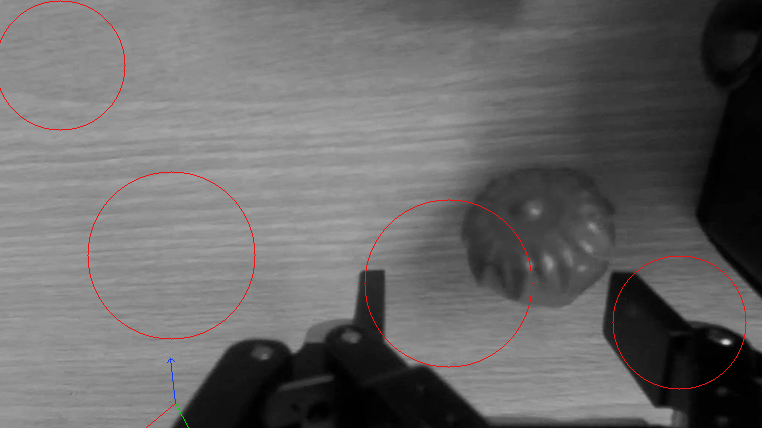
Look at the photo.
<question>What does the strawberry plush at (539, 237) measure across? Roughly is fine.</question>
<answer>approx. 5 centimeters</answer>
